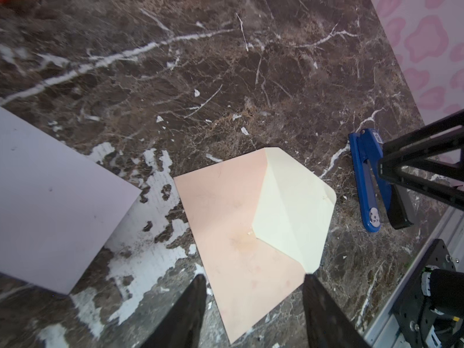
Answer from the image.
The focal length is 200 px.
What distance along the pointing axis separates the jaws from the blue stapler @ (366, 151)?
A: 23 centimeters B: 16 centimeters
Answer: A
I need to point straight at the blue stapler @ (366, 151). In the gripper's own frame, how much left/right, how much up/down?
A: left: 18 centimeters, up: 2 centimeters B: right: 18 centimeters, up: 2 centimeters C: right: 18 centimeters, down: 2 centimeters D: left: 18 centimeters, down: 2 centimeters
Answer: C
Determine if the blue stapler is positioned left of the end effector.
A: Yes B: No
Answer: B
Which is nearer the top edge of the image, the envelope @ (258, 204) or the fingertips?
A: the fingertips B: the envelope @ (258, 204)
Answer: B
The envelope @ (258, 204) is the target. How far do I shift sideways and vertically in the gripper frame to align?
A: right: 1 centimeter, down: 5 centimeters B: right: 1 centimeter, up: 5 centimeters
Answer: A
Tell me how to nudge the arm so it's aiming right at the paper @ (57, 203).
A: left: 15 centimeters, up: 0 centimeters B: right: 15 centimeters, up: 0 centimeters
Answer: A
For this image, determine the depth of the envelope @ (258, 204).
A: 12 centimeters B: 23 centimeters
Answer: B
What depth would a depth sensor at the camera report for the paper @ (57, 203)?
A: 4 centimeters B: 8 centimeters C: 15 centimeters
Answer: C
